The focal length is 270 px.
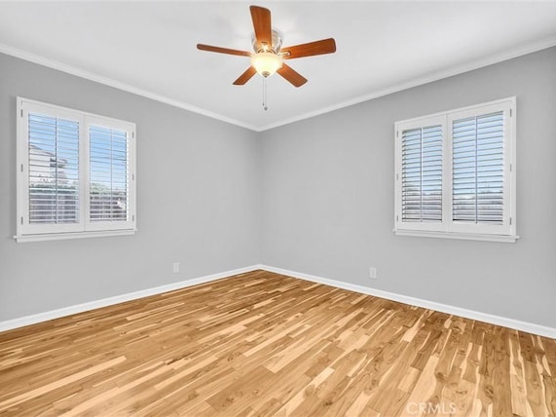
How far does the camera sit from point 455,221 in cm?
313

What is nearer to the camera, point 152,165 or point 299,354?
point 299,354

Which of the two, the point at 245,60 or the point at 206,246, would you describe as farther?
the point at 206,246

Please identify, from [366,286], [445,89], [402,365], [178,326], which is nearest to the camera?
[402,365]

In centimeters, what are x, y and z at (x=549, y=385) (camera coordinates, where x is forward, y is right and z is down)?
(197, 187, 122)

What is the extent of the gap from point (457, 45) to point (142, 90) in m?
3.60

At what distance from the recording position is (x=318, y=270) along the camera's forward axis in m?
4.41

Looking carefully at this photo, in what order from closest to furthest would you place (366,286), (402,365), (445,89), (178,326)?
1. (402,365)
2. (178,326)
3. (445,89)
4. (366,286)

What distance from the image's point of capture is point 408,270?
3508 mm

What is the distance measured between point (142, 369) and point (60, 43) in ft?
9.90

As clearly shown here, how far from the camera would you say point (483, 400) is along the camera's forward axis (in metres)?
1.79

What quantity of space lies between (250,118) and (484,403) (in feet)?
14.6

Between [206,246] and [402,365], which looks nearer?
[402,365]

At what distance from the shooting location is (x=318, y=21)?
230cm

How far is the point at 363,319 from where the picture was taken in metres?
3.01

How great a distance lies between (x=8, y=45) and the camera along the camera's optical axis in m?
2.50

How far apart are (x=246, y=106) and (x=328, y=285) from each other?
3.03m

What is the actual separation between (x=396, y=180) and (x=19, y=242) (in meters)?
4.28

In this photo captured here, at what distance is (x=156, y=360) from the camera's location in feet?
6.93

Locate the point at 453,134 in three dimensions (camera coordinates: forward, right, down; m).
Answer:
(3.16, 1.97, -0.83)

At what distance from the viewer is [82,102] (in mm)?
3038

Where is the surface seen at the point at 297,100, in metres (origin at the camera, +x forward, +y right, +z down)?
(3.98, 0.28, -1.57)

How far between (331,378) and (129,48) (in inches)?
134
